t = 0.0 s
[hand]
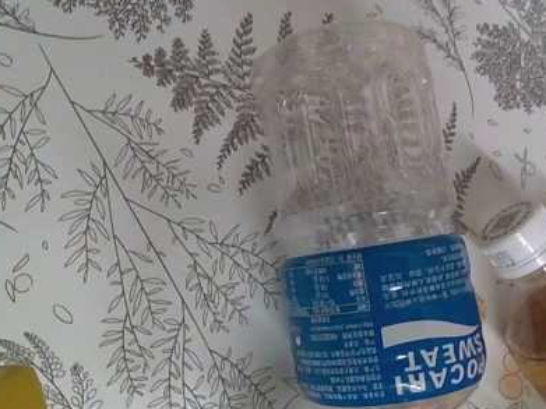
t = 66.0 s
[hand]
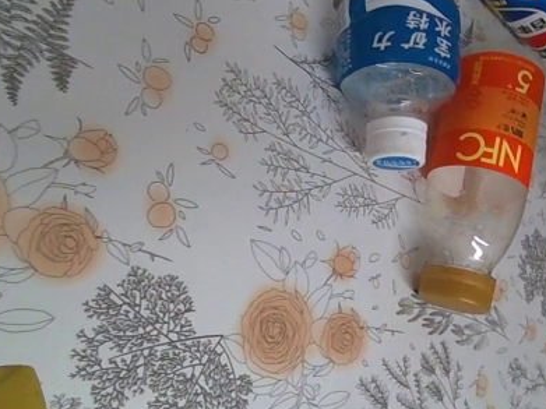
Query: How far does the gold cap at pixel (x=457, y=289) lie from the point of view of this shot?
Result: The gold cap at pixel (x=457, y=289) lies at roughly 28.4 cm from the camera.
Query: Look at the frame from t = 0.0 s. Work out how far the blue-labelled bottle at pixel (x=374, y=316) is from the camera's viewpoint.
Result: From the lens, the blue-labelled bottle at pixel (x=374, y=316) is about 15.6 cm away.
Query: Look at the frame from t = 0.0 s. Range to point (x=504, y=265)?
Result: The distance from the camera to point (x=504, y=265) is 20.4 cm.
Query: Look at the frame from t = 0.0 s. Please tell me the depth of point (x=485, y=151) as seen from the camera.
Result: Seen from the camera, point (x=485, y=151) lies at a depth of 25.3 cm.
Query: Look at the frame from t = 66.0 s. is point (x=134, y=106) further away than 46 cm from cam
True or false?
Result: false
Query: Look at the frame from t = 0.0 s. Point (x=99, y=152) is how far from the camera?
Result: The camera is separated from point (x=99, y=152) by 20.0 cm.
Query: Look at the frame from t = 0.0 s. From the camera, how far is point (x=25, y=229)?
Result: Measured from the camera, point (x=25, y=229) is 18.8 cm away.
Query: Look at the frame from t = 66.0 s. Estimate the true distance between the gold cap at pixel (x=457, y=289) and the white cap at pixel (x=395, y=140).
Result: The distance from the gold cap at pixel (x=457, y=289) to the white cap at pixel (x=395, y=140) is 8.7 cm.
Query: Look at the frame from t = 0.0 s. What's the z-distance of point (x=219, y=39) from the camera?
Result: Point (x=219, y=39) has a depth from the camera of 22.1 cm.
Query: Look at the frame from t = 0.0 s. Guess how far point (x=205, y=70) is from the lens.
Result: By my estimate, point (x=205, y=70) is 21.7 cm from the camera.
